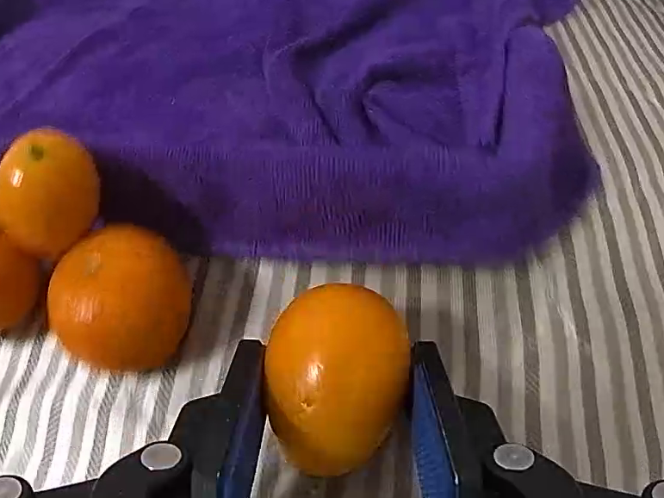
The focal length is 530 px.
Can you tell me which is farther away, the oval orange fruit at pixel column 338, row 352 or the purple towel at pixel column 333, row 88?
The purple towel, it's more distant.
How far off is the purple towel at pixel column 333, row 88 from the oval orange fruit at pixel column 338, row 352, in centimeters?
Just about 12.0 centimeters.
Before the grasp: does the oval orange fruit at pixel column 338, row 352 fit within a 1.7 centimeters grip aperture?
no
